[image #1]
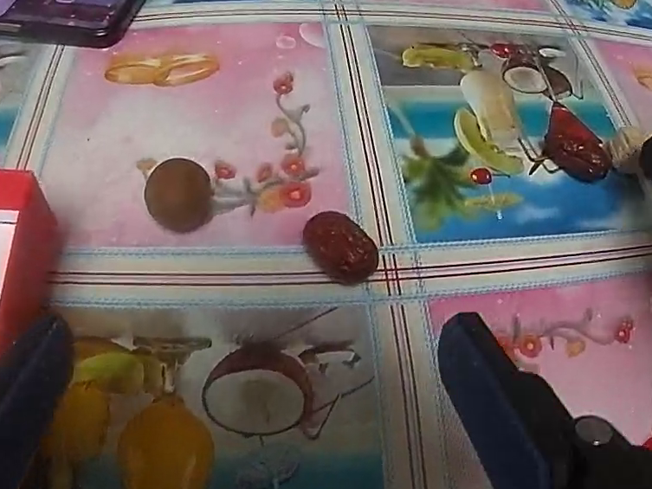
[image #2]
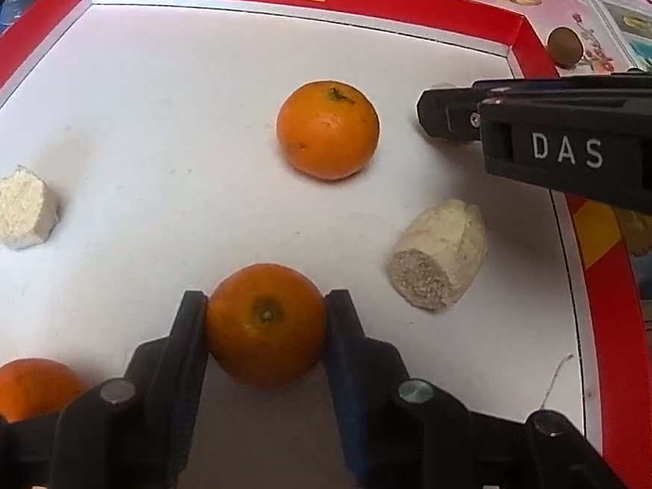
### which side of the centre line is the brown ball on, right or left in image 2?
right

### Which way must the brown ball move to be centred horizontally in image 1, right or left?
right

